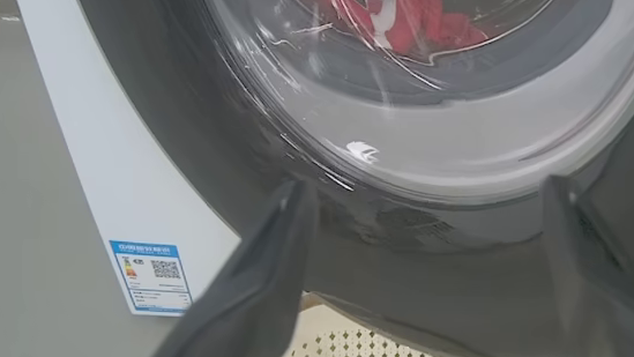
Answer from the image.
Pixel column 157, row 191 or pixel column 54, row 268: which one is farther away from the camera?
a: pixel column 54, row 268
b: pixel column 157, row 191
a
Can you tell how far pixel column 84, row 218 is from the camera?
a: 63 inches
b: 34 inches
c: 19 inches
b
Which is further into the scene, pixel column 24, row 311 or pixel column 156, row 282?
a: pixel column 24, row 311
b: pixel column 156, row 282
a
